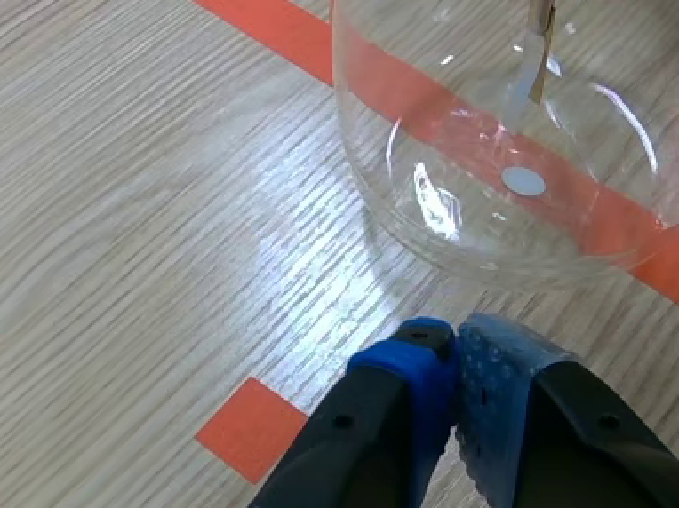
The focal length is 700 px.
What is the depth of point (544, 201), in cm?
19.0
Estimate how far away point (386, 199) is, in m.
0.193
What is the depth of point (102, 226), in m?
0.196
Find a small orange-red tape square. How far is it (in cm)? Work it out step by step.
Position in the image: (255, 428)
Edges: (226, 463), (278, 395)
Span in pixels = √((278 − 226)² + (463 − 395)²) = 86 px
Actual span ≈ 2.0 cm
Distance = focal length × actual span ÷ span in pixels = 700 × 2.0 ÷ 86 = 16.3 cm
